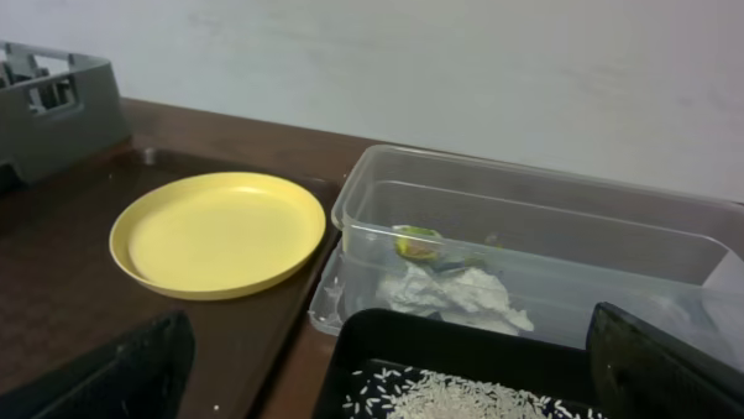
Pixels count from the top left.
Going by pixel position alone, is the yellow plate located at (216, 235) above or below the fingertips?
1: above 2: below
1: above
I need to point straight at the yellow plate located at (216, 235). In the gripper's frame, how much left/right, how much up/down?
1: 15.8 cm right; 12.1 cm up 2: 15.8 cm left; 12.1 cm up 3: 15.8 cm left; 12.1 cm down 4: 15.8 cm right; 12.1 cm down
3: 15.8 cm left; 12.1 cm down
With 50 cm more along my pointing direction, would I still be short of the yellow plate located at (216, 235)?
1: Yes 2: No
2: No
